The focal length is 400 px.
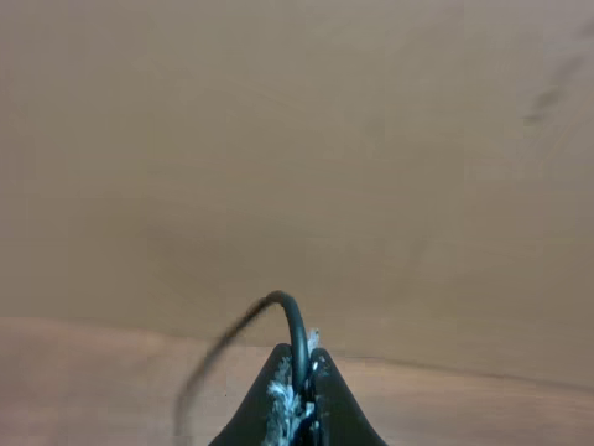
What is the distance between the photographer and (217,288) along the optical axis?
2.173 feet

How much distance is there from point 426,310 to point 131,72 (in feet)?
1.877

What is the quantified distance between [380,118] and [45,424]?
627 millimetres

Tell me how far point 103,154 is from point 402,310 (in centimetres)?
52.3

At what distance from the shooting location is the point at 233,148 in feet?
1.665

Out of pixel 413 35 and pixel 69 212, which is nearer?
pixel 413 35

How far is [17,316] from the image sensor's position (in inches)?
27.42

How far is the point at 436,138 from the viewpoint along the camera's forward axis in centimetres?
49.5

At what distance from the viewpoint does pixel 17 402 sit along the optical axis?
594 millimetres

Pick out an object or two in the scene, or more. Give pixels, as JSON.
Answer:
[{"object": "thin black cord", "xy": [280, 301]}]

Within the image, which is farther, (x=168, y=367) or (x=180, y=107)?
(x=168, y=367)

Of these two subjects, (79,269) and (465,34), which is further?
(79,269)

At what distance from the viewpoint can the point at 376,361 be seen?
2.566ft

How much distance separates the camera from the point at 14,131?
1.631ft

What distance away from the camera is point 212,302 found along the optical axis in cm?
68.6

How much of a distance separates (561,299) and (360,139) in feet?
1.548

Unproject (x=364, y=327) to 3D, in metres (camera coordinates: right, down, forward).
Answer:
(0.122, 0.189, 0.723)

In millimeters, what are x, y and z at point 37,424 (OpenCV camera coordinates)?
(-370, 287, 577)
